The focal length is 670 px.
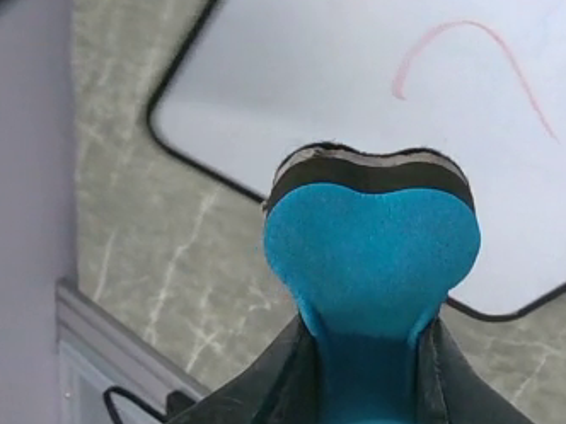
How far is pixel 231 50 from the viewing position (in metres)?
0.25

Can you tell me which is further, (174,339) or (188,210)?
(174,339)

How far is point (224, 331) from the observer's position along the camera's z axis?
1.839 feet

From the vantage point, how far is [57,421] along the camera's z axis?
2.668 feet

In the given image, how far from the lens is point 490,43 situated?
228mm

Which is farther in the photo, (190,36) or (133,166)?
(133,166)

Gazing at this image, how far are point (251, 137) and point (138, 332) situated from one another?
1.373ft

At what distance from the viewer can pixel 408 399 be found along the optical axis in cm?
13.1

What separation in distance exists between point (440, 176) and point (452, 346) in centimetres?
3.0

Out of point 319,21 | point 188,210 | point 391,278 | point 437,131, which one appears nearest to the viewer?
point 391,278

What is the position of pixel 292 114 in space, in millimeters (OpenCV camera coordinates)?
(4, -38, 270)

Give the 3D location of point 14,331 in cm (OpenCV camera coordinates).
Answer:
(-27.0, 12.3, 72.8)

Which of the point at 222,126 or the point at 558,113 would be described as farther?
the point at 222,126

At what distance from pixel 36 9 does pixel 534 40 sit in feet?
1.63

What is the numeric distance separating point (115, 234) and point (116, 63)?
0.16m

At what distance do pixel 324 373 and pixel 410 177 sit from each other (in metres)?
0.04

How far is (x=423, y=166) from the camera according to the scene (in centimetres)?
11.8

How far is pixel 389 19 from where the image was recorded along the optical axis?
0.753ft

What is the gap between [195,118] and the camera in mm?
282

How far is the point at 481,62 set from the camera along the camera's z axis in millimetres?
234

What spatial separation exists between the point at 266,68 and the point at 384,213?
0.15 metres

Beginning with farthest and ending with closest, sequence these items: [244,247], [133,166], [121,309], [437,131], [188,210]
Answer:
[121,309] > [133,166] > [188,210] > [244,247] > [437,131]

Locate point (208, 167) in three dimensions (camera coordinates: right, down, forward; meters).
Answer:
(-0.031, -0.019, 0.302)
